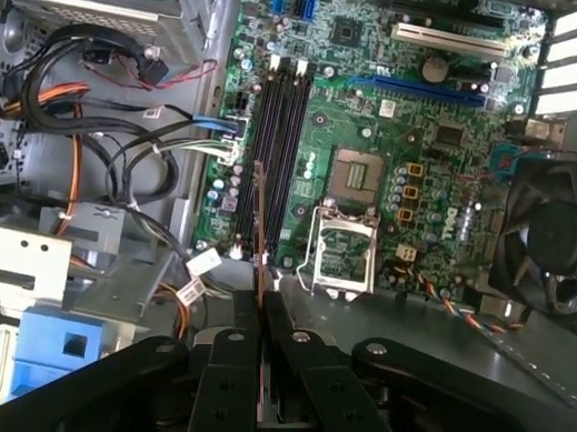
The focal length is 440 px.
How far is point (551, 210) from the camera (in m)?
0.268
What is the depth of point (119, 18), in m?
0.235
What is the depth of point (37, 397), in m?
0.084
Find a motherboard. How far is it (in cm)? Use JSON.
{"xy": [376, 88], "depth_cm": 35.0}
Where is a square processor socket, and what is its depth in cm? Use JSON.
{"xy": [356, 176], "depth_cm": 35.5}
